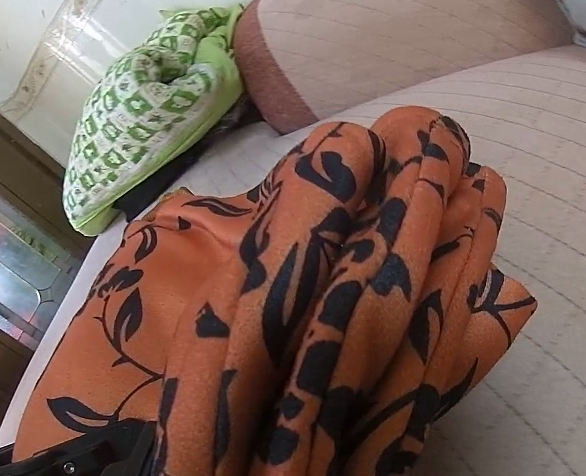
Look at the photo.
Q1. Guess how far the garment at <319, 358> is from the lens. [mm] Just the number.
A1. 69

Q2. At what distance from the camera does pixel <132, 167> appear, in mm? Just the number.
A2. 615

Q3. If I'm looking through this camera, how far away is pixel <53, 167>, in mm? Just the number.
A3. 1104

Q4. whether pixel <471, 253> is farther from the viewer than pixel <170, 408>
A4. Yep.

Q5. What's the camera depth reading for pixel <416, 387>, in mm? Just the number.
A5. 75

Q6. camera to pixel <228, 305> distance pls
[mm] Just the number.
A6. 76

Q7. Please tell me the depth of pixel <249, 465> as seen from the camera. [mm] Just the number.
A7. 64

